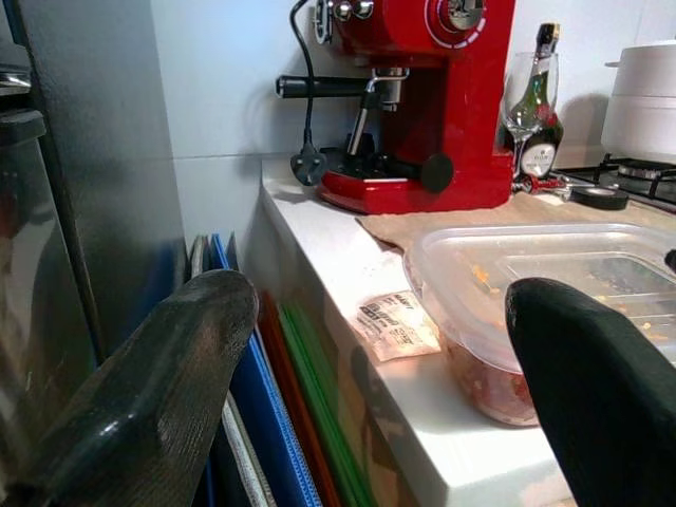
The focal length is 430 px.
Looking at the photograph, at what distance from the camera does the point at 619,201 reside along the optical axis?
0.59 m

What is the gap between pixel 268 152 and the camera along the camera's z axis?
2.310 feet

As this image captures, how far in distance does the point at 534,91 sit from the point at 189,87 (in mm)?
544

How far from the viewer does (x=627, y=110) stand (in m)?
0.70

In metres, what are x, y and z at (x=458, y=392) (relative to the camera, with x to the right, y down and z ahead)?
(0.065, 0.077, 0.238)

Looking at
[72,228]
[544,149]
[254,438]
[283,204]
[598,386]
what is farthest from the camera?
[544,149]

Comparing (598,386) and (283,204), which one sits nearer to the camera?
(598,386)

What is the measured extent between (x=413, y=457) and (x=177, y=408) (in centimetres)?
18.2

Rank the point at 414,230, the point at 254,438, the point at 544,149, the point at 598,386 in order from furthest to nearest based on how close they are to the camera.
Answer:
the point at 544,149 > the point at 414,230 > the point at 254,438 > the point at 598,386

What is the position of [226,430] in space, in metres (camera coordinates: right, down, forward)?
(-0.087, 0.134, 0.325)

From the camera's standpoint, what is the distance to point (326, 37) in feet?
1.79

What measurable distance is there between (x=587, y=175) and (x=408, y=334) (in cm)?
62.1

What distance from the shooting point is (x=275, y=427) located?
0.33 metres

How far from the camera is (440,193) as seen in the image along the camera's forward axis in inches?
22.02

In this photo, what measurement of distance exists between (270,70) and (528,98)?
0.42 metres

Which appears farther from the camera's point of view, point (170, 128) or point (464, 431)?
point (170, 128)

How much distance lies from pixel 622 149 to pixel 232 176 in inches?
25.49

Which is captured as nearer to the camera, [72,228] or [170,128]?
[72,228]

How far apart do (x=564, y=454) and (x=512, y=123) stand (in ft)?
2.31

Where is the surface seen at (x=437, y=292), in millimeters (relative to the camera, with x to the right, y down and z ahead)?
(51, 20, 226)

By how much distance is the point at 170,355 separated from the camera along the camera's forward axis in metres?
0.06

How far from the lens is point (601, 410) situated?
0.219 feet

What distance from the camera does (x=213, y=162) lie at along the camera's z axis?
68.3cm
